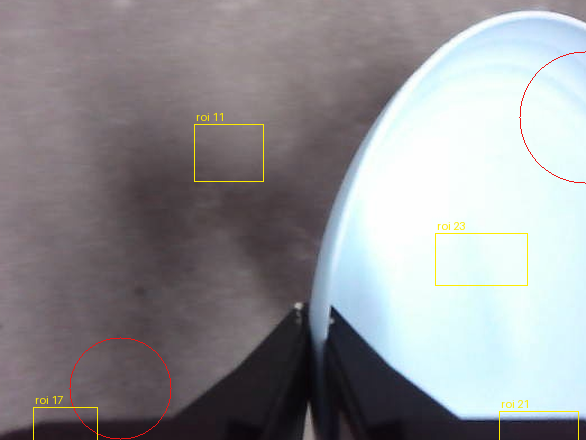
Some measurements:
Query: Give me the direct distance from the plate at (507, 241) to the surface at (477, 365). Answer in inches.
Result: 1.7
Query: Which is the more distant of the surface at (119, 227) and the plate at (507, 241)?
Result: surface at (119, 227)
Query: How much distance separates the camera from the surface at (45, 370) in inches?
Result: 10.8
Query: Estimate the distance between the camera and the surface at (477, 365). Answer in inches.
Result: 6.4
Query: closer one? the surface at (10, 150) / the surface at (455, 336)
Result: surface at (455, 336)
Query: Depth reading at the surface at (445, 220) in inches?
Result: 6.4
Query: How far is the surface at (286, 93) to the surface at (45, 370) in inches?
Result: 8.7
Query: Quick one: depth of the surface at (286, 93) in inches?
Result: 13.7
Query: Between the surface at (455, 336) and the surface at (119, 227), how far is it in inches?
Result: 8.4
